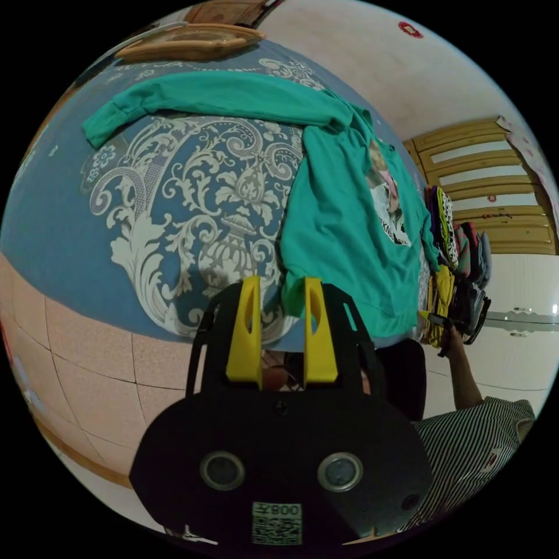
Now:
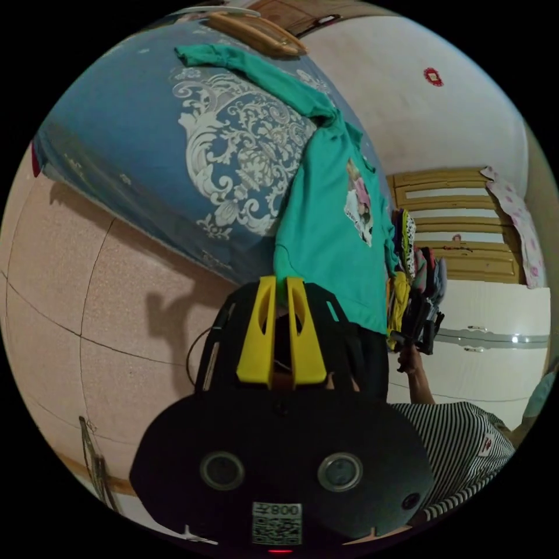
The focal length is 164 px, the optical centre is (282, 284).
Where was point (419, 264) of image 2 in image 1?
[461, 245]
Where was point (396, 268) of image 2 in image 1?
[438, 261]
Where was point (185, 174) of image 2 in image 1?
[154, 325]
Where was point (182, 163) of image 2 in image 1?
[144, 315]
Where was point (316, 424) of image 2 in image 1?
on the gripper
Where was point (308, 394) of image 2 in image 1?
on the gripper
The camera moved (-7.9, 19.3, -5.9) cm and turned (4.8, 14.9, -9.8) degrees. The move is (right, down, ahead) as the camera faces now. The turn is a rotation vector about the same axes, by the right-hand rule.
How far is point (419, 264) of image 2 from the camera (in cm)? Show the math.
Match in image 1: (461, 245)
Lens distortion: too large to triangulate
Estimated depth: about 129.3 cm
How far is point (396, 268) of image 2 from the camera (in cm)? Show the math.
Match in image 1: (438, 261)
Lens distortion: too large to triangulate
Estimated depth: about 101.6 cm
